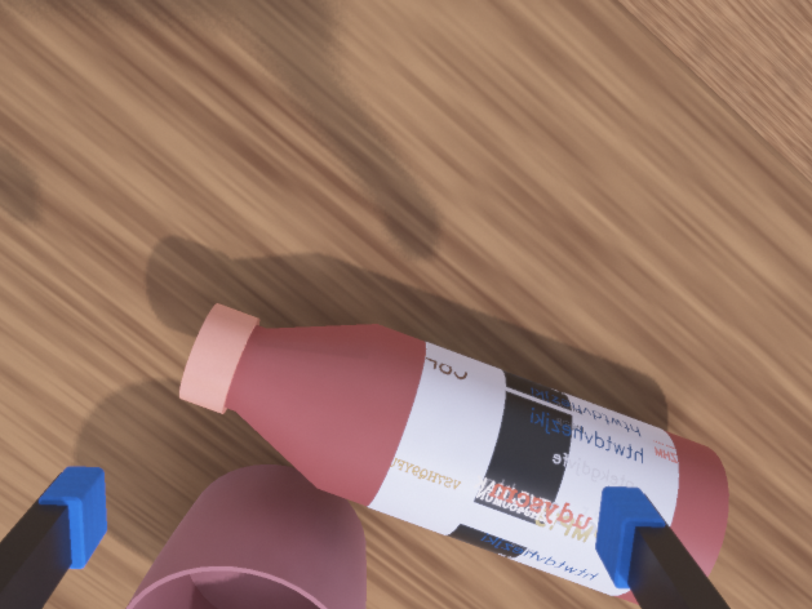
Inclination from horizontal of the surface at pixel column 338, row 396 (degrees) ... 37
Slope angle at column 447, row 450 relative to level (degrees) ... 22
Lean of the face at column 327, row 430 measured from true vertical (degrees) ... 66
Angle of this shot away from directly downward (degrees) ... 19
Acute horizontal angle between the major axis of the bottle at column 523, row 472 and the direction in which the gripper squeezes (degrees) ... 18
